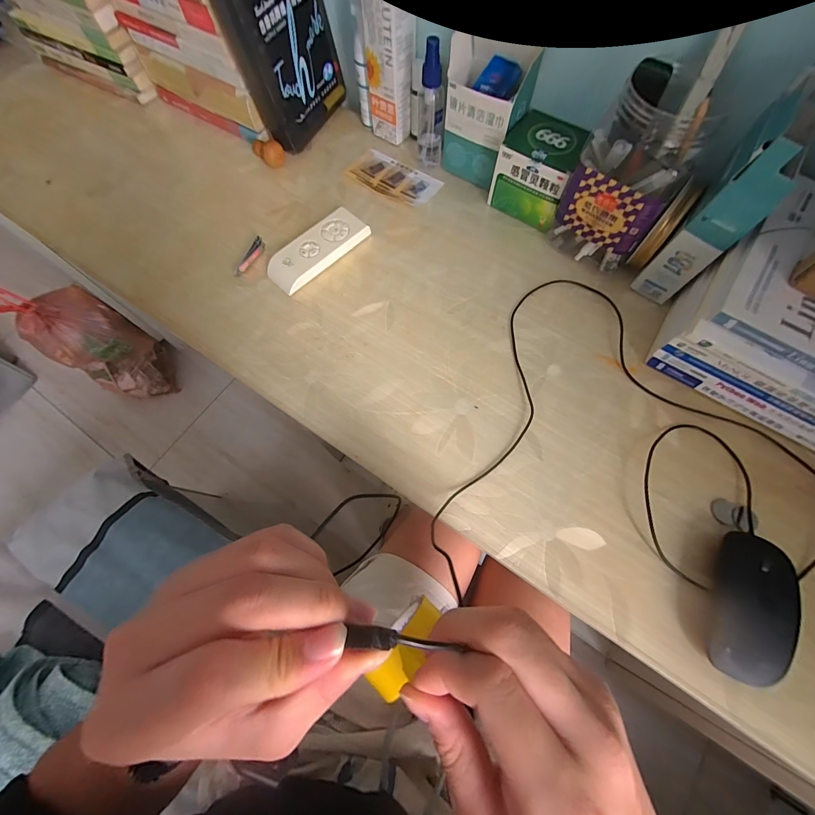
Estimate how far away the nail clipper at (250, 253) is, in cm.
42.1
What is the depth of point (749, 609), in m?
0.270
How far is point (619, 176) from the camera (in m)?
0.317
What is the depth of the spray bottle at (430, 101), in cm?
42.7
